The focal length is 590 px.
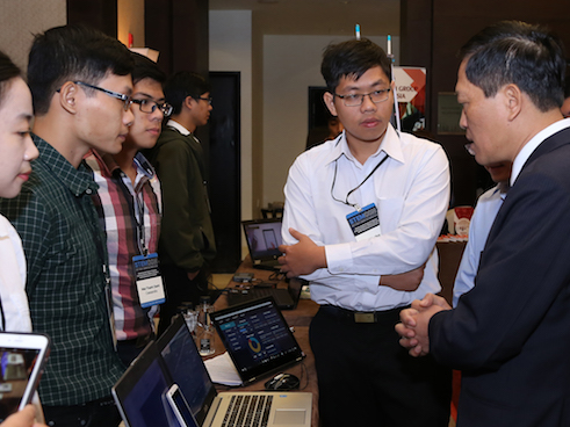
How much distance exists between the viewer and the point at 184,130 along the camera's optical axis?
13.1ft

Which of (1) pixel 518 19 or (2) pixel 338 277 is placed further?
(1) pixel 518 19

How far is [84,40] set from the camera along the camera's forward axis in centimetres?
175

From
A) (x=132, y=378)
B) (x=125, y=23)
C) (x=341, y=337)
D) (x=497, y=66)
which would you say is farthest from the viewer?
(x=125, y=23)

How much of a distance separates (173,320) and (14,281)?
1.67 ft

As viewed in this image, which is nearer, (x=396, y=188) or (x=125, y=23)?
(x=396, y=188)

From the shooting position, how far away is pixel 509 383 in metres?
1.40

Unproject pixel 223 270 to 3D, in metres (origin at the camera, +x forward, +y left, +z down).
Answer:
(8.23, 0.86, 0.80)

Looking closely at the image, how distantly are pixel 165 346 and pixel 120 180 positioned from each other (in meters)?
0.95

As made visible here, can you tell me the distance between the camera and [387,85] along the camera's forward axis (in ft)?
7.42

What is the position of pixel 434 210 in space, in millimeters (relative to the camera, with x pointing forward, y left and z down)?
(2176, -551, -10)

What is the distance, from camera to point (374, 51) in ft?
7.34

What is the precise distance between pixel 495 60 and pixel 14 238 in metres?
1.22

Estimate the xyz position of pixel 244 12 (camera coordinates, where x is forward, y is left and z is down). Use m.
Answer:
(8.04, 0.55, -2.72)

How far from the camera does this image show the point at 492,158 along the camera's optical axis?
5.11 ft

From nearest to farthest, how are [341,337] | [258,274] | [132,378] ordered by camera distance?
[132,378], [341,337], [258,274]

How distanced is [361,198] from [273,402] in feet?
2.83

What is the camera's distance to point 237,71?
26.8 ft

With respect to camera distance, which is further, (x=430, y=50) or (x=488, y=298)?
(x=430, y=50)

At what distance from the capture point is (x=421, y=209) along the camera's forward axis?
2170mm

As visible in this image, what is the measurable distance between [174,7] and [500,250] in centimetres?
487

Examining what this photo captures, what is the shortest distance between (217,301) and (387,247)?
3.98 feet

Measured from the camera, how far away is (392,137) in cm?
230
